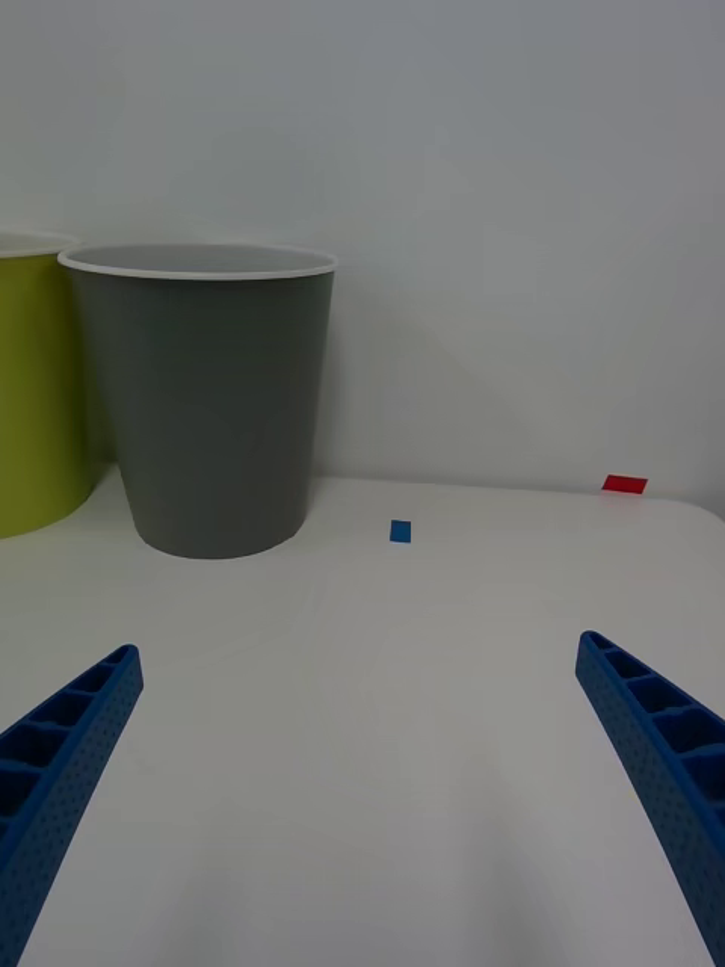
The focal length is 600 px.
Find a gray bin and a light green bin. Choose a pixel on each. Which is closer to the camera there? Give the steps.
Gray bin: pixel (218, 408), depth ~ 42.3 cm
Light green bin: pixel (35, 393), depth ~ 48.8 cm
Compare the depths: 42.3 < 48.8
Answer: gray bin
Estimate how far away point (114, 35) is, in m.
0.479
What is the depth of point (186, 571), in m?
0.480
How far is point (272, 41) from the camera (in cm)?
46.4
